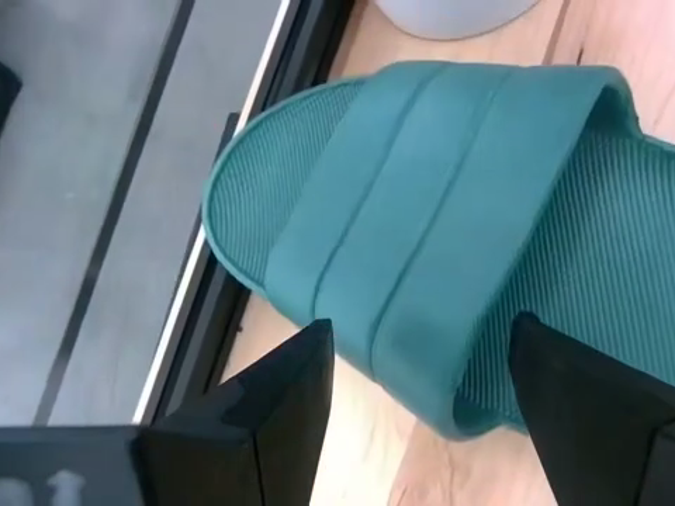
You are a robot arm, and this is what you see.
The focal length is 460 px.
<question>I want to know how far the surface at (394, 361) is from the camera. Measure in cm. Number only.</question>
<answer>11.3</answer>
<question>Let me know the depth of the surface at (584, 368). Measure in cm. Number only.</question>
<answer>7.2</answer>
<question>The surface at (127, 61) vs the surface at (356, 350): how much deeper into the scene is the first in cm? Number only.</question>
<answer>163.8</answer>
<question>camera to the surface at (384, 458) distance pls
Measure in cm. Number only.</question>
<answer>17.1</answer>
